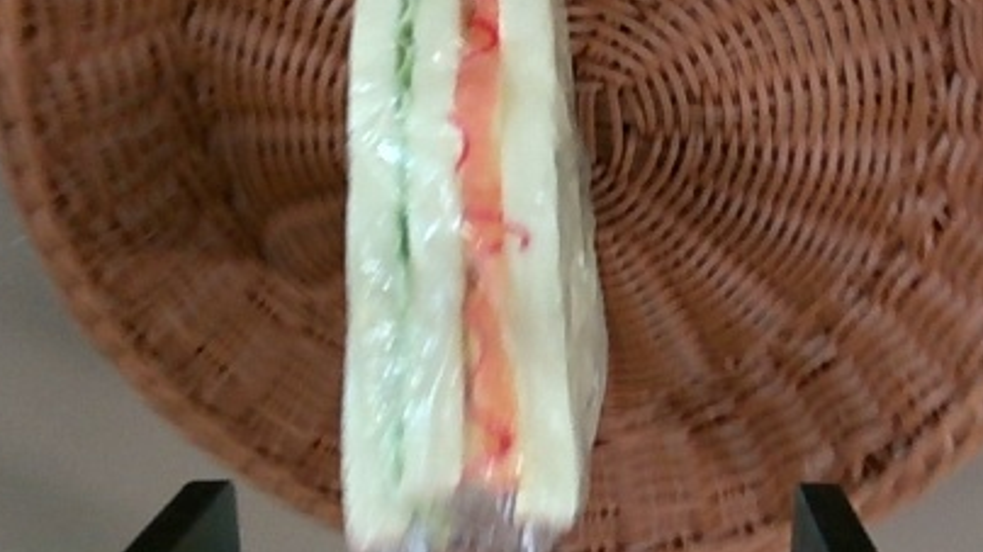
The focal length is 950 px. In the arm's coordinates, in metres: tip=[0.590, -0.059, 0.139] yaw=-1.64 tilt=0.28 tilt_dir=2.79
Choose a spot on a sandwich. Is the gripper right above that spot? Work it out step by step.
Sandwich: pixel (463, 256)
Going straight down, the gripper lands at: (551, 351)
Offset right in the picture ≈ -0.019 m
Offset up in the picture ≈ 0.018 m
Picture right, in the arm's axes = (cos(yaw), sin(yaw)) = (cos(-1.64), sin(-1.64)) = (-0.069, -0.998)
Picture up, in the arm's axes = (-sin(yaw), cos(yaw)) = (0.998, -0.069)
Move = offset right * picture right + offset up * picture up = -0.019 * (-0.069, -0.998) + 0.018 * (0.998, -0.069) = (0.019, 0.018) m
Target = tip + move = (0.590, -0.059) + (0.019, 0.018) = (0.609, -0.041) m
Length of the move = sqrt(0.019^2 + 0.018^2) = 0.026 m
Lined up (within 0.02 m)? 0.026 >= 0.02, so no
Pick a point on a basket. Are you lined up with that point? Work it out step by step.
Basket: pixel (855, 37)
Going straight down, the gripper lands at: (551, 351)
Offset right in the picture ≈ 0.077 m
Offset up in the picture ≈ 0.042 m
Picture right, in the arm's axes = (cos(yaw), sin(yaw)) = (cos(-1.64), sin(-1.64)) = (-0.069, -0.998)
Picture up, in the arm's axes = (-sin(yaw), cos(yaw)) = (0.998, -0.069)
Move = offset right * picture right + offset up * picture up = 0.077 * (-0.069, -0.998) + 0.042 * (0.998, -0.069) = (0.037, -0.080) m
Target = tip + move = (0.590, -0.059) + (0.037, -0.080) = (0.627, -0.139) m
Length of the move = sqrt(0.037^2 + (-0.080)^2) = 0.088 m
Lined up (within 0.02 m)? 0.088 >= 0.02, so no
